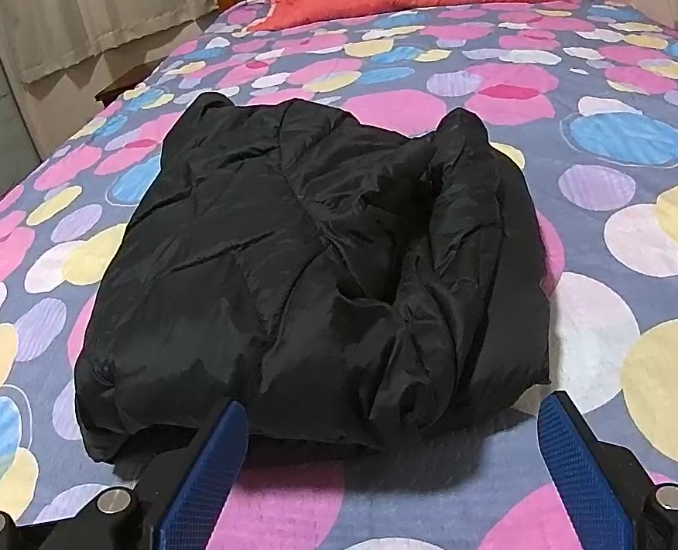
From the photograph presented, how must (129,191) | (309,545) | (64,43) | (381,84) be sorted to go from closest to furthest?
(309,545) → (129,191) → (381,84) → (64,43)

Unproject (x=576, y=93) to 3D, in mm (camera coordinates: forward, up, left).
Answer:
(546, 247, -311)

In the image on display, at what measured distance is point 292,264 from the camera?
0.213 m

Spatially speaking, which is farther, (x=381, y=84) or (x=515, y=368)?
(x=381, y=84)

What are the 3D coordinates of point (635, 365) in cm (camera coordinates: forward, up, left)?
(24.5, -5.6, -18.0)

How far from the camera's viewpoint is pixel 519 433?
0.773 feet

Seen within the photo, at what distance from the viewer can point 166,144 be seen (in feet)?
1.415

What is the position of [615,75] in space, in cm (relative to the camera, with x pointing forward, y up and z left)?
(59.1, 31.2, -41.5)

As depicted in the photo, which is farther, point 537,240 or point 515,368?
point 537,240

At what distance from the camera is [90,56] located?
184.5 centimetres

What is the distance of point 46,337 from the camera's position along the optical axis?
0.374m

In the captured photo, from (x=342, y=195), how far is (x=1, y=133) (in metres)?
2.572

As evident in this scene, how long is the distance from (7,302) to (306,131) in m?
0.383

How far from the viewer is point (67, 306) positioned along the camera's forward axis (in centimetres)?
40.1

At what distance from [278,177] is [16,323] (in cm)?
33.1

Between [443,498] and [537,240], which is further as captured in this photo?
[537,240]

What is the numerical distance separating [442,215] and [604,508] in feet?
0.742

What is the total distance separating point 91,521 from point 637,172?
48.0 cm

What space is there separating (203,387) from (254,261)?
6.4 cm

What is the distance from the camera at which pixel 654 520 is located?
0.060 metres

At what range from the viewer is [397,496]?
22.6 cm

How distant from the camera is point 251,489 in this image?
241mm

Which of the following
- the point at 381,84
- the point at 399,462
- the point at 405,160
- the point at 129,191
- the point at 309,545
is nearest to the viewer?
the point at 309,545
